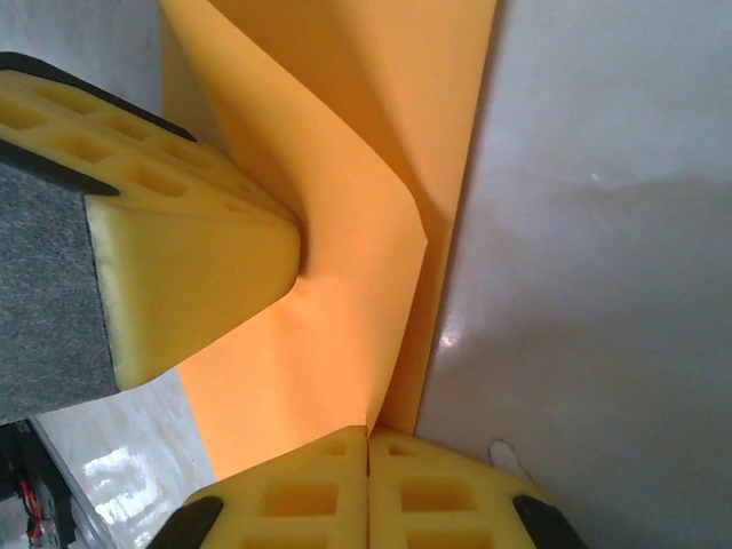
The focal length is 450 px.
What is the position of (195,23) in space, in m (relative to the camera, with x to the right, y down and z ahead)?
(-0.040, -0.059, 0.103)

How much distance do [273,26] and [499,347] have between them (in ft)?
0.241

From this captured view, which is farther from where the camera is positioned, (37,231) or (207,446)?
(207,446)

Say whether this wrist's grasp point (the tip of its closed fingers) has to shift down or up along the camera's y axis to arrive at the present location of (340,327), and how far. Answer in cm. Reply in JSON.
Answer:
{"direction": "up", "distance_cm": 2.6}

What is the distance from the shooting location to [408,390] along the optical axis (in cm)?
8.3

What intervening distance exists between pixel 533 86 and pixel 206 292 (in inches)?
2.38

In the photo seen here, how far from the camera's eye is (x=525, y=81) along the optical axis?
60 millimetres

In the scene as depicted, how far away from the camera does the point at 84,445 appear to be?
256 mm

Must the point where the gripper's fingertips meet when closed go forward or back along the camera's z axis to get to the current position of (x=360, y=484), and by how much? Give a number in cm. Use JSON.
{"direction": "back", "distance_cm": 2.6}

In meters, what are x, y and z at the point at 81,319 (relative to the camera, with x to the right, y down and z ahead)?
(-0.044, 0.006, 0.069)

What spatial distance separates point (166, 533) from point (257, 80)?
0.082 meters

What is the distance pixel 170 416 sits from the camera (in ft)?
0.533

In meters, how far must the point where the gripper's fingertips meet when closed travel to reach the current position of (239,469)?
0.058

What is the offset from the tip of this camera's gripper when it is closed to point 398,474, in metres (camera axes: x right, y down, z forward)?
(0.004, -0.005, -0.023)

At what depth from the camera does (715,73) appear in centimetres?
4.7

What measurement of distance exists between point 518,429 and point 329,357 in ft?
0.132

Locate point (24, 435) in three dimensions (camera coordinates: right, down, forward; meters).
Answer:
(-0.267, 0.122, 0.348)

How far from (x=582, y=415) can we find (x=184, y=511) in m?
0.057

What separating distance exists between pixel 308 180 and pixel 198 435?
0.105 meters

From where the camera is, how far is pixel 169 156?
0.086m

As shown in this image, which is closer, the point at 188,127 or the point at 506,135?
the point at 506,135

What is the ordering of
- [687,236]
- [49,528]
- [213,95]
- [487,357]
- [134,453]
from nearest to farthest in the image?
[687,236], [487,357], [213,95], [134,453], [49,528]

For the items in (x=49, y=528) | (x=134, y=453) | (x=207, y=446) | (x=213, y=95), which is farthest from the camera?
(x=49, y=528)

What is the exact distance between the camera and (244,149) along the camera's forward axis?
0.101m

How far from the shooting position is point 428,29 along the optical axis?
67mm

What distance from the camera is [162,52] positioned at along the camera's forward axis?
11.8 centimetres

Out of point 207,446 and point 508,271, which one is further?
point 207,446
